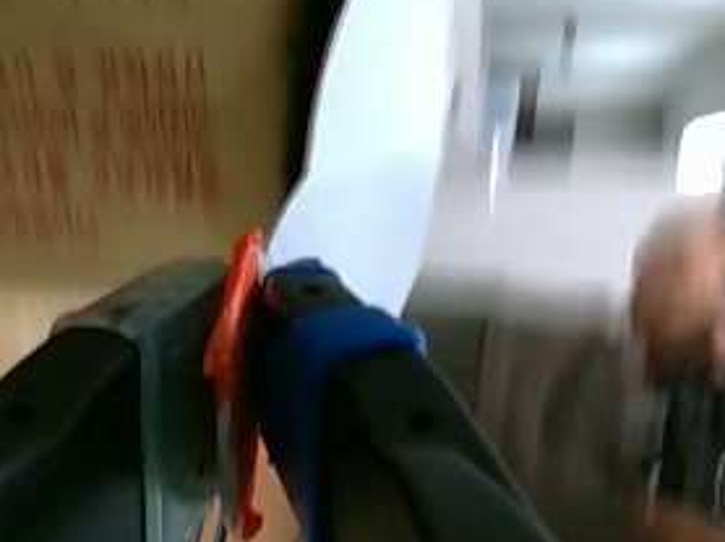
For this image, determine the depth of the spot at (496, 16). [centimeters] Tell me briefly. -> Somewhere near 270 centimeters.
Depth of the spot at (509, 37) from the viewer? [centimeters] Tell me briefly. -> Approximately 271 centimeters.
For this image, is the camera closer to the spot at (105, 22) or not, when compared with the spot at (345, 340)? -> nope
How far from the camera would you say the spot at (191, 506) is? [centimeters] Tell me briefly. -> The depth is 12 centimeters.
I'd like the distance from the camera to the spot at (202, 428). [centimeters] Tell me briefly. -> It's 11 centimeters away.
What's the distance to the spot at (582, 3) from the camera position? [centimeters] Tell me briefly. -> The camera is 266 centimeters from the spot at (582, 3).
